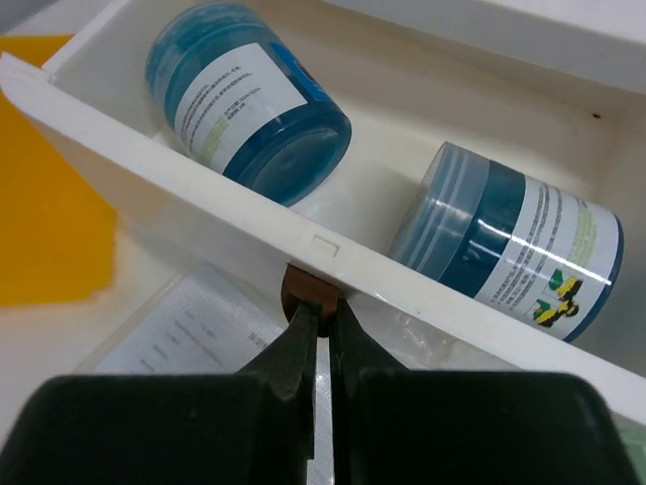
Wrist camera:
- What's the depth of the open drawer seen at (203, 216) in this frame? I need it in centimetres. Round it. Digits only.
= 14
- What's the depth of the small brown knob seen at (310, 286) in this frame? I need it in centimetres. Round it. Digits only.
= 13
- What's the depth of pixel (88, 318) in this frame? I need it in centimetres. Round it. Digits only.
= 33
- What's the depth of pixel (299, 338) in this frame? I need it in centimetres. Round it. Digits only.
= 10
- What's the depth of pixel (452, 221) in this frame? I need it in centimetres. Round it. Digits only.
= 14
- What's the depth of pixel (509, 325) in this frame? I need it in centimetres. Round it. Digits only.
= 12
